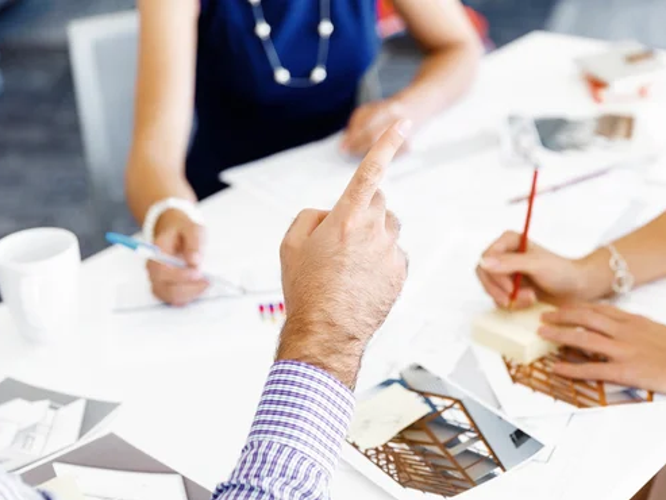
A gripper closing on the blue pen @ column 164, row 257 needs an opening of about 1 centimetre.
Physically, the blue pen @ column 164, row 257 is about 14 centimetres in length.
